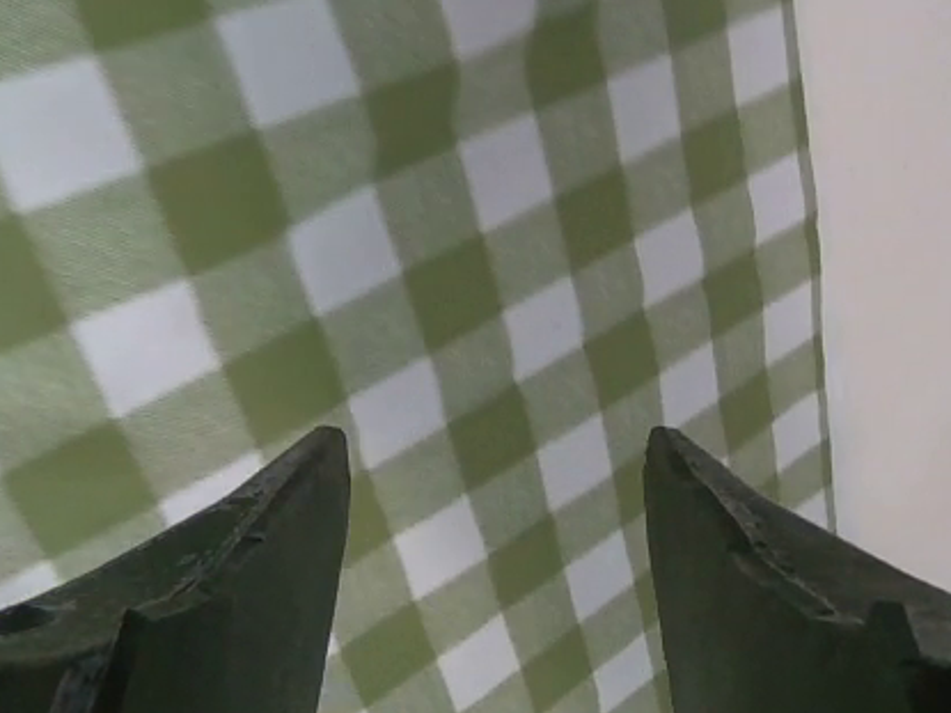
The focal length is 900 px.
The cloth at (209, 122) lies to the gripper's left.
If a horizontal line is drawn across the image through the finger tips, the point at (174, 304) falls above it.
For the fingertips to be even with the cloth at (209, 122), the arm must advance 7.5 centimeters.
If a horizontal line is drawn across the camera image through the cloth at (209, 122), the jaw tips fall below it.
